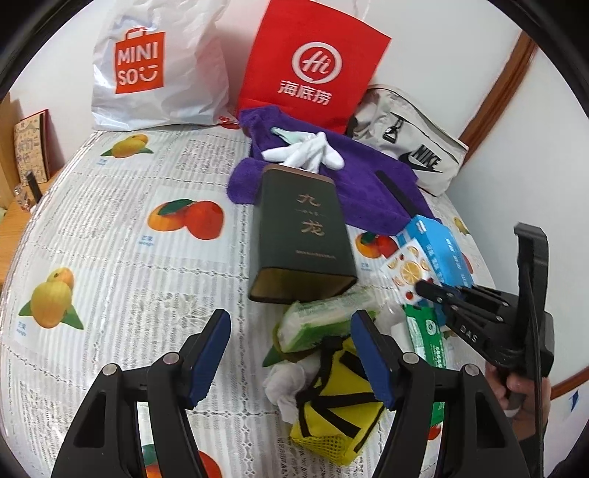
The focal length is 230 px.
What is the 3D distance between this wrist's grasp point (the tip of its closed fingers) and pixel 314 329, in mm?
26

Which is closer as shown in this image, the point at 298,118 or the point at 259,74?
the point at 259,74

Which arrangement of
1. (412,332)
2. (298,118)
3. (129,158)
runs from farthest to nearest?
1. (298,118)
2. (129,158)
3. (412,332)

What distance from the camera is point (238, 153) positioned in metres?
0.308

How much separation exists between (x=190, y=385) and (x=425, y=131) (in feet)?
1.881

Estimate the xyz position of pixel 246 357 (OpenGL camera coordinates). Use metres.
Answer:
(-0.036, -0.082, -0.165)

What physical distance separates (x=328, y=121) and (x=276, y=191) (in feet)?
0.998

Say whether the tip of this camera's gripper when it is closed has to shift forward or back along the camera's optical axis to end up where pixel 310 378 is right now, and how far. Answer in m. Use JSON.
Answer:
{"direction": "forward", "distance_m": 0.022}

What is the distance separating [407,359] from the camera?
72 millimetres

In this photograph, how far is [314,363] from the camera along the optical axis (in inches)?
6.43

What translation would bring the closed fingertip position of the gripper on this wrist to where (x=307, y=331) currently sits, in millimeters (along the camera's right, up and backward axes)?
(11, -15, -13)

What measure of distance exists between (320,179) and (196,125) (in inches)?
10.29

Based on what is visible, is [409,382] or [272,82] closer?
[409,382]

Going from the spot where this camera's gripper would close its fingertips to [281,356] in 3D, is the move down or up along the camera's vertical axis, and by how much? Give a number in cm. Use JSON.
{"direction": "down", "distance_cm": 4.9}

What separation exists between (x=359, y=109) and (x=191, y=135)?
0.348 m

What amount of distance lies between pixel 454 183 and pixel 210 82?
2.700ft

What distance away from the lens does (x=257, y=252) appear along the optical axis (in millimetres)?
167

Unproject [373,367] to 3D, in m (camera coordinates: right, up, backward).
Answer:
(0.034, -0.046, -0.080)

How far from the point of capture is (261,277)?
160 mm

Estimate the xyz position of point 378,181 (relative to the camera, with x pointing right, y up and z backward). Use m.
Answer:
(0.173, 0.146, -0.403)

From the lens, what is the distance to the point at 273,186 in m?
0.193

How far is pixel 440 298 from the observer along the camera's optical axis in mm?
189

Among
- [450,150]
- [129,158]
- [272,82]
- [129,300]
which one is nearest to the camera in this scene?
[129,300]

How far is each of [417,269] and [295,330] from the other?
0.604 ft

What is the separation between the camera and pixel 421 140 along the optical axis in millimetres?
396

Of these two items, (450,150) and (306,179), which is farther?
(450,150)

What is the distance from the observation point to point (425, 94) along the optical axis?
431 mm
